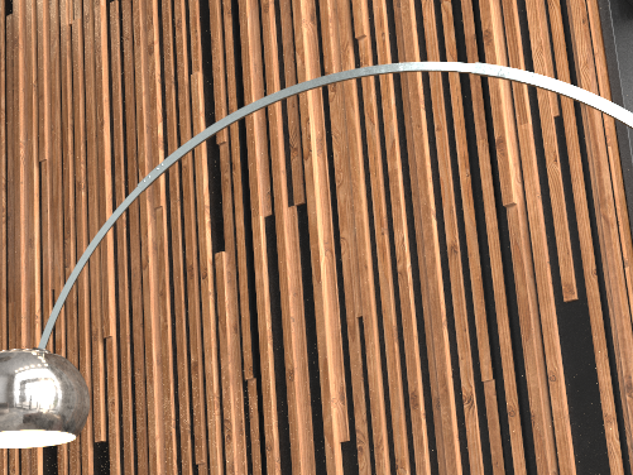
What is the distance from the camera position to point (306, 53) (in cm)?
459

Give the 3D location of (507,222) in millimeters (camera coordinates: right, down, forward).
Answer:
(668, -50, 3854)

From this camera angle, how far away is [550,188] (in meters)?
3.76

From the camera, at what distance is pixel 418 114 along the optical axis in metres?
4.16

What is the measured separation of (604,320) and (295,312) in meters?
1.30

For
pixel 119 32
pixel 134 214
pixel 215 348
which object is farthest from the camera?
pixel 119 32

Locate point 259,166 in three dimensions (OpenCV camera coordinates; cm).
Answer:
(-23, -29, 464)

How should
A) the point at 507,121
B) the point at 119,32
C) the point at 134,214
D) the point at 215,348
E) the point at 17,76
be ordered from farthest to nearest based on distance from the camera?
1. the point at 17,76
2. the point at 119,32
3. the point at 134,214
4. the point at 215,348
5. the point at 507,121

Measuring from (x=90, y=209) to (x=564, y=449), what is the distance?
2.65 metres

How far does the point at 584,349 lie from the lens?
3563 mm

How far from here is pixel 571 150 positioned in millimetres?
3742

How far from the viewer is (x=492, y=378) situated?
12.2ft

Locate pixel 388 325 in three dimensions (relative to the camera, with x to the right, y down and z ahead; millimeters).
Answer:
(265, 323, 4040)

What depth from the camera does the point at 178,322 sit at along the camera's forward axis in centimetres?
472

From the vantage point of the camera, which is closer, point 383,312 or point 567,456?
point 567,456

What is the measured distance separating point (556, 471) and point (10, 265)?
309 centimetres

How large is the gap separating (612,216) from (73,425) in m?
1.90

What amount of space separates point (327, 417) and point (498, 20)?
158 centimetres

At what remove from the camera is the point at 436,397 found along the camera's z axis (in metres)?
3.86

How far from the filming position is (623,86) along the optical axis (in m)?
3.88

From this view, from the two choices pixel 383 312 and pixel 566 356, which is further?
pixel 383 312

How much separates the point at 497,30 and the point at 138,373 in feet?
6.85

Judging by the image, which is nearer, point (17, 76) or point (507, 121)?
point (507, 121)
